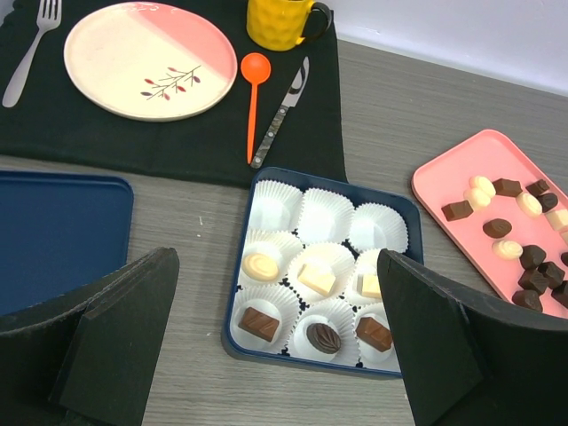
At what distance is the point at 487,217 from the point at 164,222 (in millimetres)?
410

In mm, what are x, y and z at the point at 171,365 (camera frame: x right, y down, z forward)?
(-100, 133, 307)

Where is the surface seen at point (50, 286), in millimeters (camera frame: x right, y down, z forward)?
(-212, 64, 312)

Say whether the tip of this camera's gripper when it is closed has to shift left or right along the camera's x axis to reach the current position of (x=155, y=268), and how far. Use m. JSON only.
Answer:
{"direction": "left", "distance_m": 0.043}

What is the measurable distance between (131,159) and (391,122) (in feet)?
1.166

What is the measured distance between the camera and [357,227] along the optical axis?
1.275 ft

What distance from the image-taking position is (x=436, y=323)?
95 millimetres

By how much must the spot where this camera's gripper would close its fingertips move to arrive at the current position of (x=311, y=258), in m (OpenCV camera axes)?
(0.031, 0.026, 0.207)

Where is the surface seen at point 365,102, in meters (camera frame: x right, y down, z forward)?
(0.119, -0.166, 0.513)

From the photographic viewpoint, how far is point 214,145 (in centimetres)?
41.1

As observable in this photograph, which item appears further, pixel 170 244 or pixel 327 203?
pixel 327 203

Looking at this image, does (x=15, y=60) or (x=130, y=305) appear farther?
(x=15, y=60)

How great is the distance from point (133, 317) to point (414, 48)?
26.34 inches

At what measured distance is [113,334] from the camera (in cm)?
9.3

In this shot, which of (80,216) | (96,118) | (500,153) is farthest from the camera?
(500,153)

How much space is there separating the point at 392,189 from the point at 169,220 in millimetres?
278

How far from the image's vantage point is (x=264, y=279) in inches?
13.73

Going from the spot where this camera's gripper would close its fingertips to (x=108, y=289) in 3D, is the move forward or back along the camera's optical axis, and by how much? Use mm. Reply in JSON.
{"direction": "back", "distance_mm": 54}

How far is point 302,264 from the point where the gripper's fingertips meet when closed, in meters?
0.206

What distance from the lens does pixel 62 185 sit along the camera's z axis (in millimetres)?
356

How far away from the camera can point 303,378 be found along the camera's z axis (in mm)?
327

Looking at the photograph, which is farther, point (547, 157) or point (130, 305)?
point (547, 157)

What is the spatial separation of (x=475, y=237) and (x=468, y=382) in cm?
41.7

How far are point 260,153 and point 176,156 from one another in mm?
96

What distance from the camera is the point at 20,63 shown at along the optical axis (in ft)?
1.329

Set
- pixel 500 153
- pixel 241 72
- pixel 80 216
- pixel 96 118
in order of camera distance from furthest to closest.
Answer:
pixel 500 153
pixel 241 72
pixel 96 118
pixel 80 216

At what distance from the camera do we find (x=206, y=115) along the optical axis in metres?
0.429
